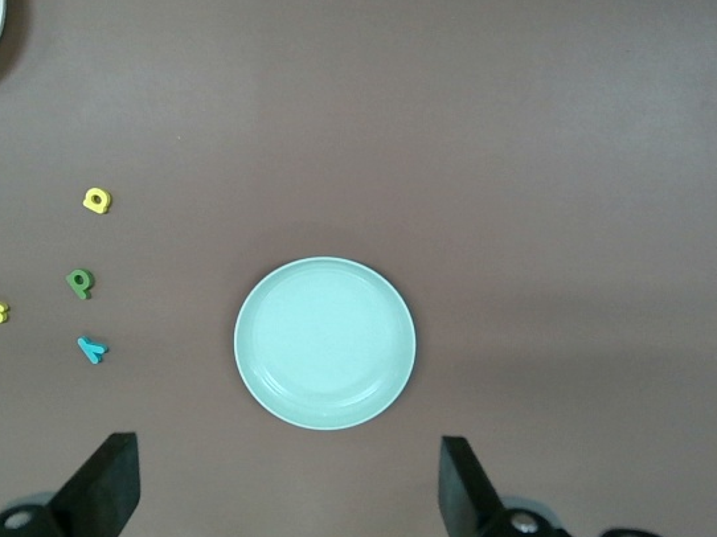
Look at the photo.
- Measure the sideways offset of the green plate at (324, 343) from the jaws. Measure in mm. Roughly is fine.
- 12 millimetres to the right.
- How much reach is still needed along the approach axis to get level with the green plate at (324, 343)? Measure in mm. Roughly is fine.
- 412 millimetres.
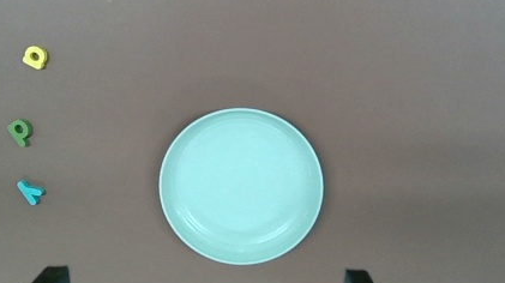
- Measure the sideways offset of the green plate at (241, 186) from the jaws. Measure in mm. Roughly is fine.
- 15 millimetres to the right.
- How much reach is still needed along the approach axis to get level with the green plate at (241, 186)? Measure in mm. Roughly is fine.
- 413 millimetres.
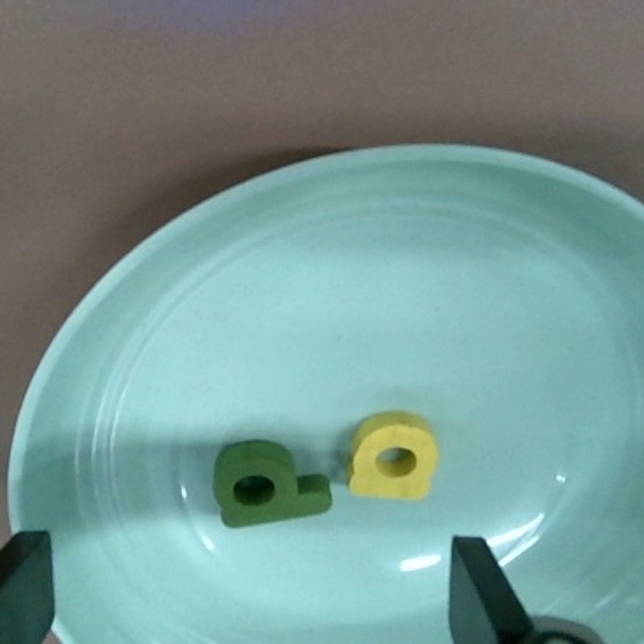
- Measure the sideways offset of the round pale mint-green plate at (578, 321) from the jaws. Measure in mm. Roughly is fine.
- 87 millimetres to the right.
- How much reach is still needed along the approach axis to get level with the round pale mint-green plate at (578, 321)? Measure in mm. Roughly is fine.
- 26 millimetres.
